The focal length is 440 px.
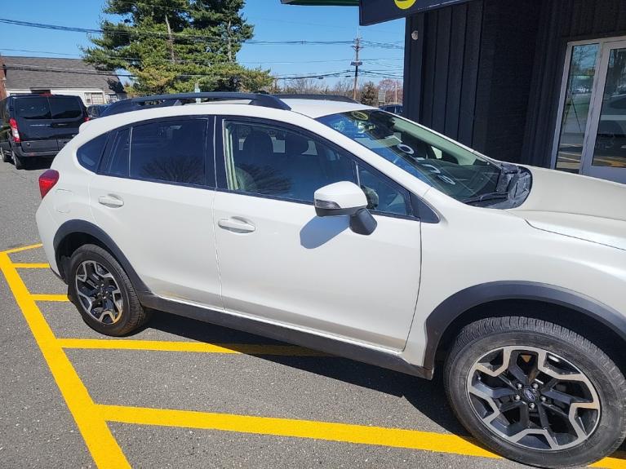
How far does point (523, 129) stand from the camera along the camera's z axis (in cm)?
773

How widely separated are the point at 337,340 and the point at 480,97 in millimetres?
6145

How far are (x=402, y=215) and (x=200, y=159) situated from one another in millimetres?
1354

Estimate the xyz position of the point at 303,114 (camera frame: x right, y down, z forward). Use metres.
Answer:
(-0.06, -0.69, 2.52)

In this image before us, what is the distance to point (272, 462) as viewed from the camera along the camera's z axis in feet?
7.21

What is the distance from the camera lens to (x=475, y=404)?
2152mm

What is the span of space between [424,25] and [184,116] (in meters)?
6.37

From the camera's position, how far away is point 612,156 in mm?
6883

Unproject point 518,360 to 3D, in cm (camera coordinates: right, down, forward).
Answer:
(95, 58, 203)

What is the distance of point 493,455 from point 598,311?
37.2 inches

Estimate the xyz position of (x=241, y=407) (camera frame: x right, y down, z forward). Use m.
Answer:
(-0.42, 1.02, 2.59)

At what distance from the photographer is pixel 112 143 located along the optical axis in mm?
3148

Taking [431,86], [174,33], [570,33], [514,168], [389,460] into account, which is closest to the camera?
[389,460]

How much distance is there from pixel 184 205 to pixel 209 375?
113 centimetres

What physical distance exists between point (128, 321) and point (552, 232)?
285cm

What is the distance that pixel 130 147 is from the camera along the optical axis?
10.1 ft

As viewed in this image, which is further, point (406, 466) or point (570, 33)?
point (570, 33)

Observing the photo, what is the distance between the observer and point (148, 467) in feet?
7.15

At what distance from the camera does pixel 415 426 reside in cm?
242

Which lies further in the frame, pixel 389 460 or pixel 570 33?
pixel 570 33

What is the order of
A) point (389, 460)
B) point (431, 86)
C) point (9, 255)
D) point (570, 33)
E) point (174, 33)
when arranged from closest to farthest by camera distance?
point (389, 460) < point (9, 255) < point (570, 33) < point (431, 86) < point (174, 33)

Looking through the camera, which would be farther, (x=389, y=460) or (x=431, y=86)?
(x=431, y=86)

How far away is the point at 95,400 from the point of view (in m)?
2.68
